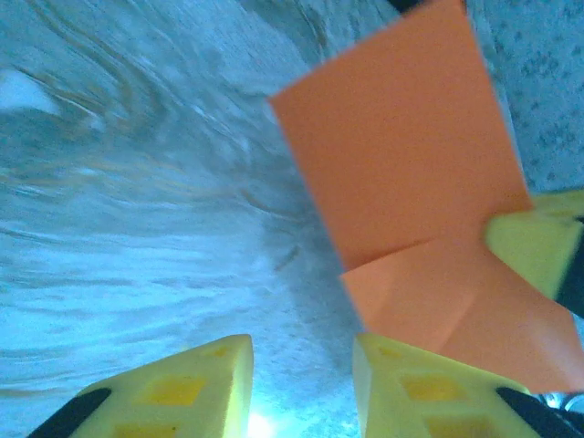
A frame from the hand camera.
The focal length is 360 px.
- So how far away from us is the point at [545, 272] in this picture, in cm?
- 14.7 cm
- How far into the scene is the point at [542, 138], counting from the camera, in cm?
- 55.6 cm
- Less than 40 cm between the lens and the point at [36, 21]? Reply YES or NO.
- YES
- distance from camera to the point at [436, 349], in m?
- 0.192 m
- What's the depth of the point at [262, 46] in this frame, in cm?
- 22.8 cm
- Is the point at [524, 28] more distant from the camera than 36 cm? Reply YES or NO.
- YES
